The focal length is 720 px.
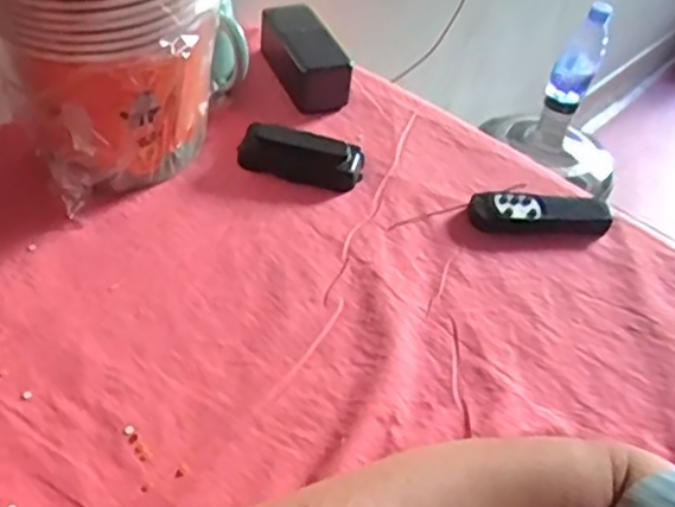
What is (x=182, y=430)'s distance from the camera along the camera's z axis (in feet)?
1.450

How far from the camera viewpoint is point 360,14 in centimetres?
104.6

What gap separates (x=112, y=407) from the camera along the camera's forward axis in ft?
1.458

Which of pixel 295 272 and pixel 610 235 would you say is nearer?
pixel 295 272

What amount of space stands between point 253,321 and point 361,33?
68.2 cm

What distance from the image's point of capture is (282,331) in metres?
0.508

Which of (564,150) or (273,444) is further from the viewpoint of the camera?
(564,150)

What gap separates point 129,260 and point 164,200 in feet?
0.242

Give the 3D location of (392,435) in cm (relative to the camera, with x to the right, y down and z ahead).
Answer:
(3.4, 11.4, 46.1)

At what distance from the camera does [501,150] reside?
0.689 metres

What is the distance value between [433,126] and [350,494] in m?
0.468

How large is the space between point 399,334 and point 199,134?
25.0 cm

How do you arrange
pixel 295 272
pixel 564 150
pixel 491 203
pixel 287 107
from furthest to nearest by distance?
pixel 564 150 → pixel 287 107 → pixel 491 203 → pixel 295 272

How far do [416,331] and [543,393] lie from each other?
9.3 cm

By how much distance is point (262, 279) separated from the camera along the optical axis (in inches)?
21.29

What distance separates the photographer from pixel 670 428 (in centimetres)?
50.0

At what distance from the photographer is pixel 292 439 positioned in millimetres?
452

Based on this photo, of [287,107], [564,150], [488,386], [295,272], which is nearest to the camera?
[488,386]

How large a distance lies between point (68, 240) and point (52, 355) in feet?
0.360

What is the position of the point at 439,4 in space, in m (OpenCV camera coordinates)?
(0.129, -0.318, 0.931)

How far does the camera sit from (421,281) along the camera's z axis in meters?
0.563

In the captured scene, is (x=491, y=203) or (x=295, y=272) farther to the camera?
(x=491, y=203)

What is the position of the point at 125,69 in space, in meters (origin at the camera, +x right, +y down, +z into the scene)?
(-0.148, -0.129, 0.489)
